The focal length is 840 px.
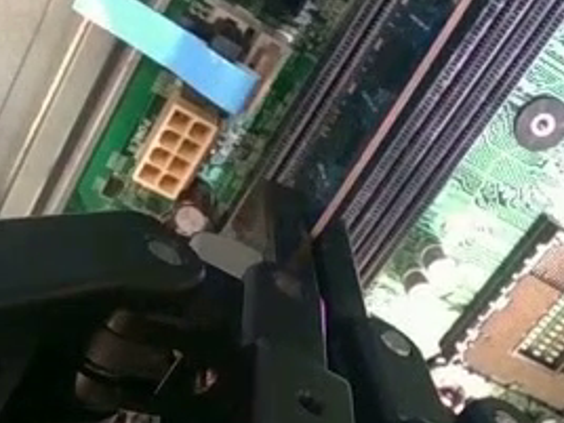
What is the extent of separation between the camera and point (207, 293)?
114 mm

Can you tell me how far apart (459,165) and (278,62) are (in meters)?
0.048

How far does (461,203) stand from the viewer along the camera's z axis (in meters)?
0.187

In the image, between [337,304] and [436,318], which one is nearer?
[337,304]

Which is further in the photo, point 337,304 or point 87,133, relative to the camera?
point 87,133

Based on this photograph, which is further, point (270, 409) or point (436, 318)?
point (436, 318)

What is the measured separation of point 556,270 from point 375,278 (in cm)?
4.2

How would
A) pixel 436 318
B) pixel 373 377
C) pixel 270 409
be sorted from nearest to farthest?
1. pixel 270 409
2. pixel 373 377
3. pixel 436 318

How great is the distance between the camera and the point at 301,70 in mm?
167

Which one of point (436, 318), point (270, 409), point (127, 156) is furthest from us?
point (436, 318)

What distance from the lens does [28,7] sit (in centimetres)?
17.5

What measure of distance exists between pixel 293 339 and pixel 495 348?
108mm

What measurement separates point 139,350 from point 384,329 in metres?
0.040

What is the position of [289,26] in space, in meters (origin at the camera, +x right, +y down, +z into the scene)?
(0.001, -0.035, 0.162)

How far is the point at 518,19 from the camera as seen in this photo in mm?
163

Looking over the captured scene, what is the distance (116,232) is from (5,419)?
0.090 feet

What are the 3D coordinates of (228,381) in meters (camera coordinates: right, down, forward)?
(-0.006, 0.020, 0.098)

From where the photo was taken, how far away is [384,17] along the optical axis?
161 millimetres

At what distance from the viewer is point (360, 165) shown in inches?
6.76

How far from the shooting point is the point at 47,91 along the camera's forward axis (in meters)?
0.182

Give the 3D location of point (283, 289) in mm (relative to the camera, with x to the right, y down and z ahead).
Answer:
(0, 12, 123)

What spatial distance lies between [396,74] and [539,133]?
0.037 m

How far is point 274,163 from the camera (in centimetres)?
17.3
